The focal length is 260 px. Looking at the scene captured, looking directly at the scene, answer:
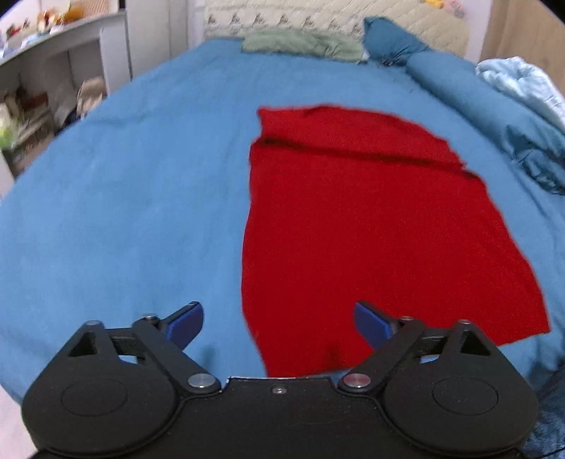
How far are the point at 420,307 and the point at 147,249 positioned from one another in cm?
27.8

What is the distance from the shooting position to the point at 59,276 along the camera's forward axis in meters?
0.215

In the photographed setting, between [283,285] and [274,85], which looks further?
[274,85]

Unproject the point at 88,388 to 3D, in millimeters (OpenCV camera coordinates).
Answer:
(-49, 37, 47)

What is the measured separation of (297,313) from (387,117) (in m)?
0.531

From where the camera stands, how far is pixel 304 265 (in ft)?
0.801

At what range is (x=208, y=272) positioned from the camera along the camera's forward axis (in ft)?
0.779

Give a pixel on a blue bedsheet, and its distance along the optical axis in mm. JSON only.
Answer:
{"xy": [124, 212], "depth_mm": 281}

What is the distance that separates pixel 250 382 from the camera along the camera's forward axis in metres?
0.062

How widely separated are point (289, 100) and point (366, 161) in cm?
30.0

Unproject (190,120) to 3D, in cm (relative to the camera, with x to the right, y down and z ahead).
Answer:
(-17.5, -24.8, 45.5)

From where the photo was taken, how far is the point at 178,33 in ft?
3.734

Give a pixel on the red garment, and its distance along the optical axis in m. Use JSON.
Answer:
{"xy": [371, 230], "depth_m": 0.278}

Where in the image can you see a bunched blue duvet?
(523, 141)

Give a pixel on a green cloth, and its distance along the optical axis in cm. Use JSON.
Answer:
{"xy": [304, 44], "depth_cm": 101.1}

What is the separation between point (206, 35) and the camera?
124.3cm

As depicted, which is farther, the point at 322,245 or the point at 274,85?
the point at 274,85

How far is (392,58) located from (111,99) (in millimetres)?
1446

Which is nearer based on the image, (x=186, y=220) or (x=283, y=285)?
(x=283, y=285)

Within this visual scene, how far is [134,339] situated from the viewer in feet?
0.269

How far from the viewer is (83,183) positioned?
31.2 cm
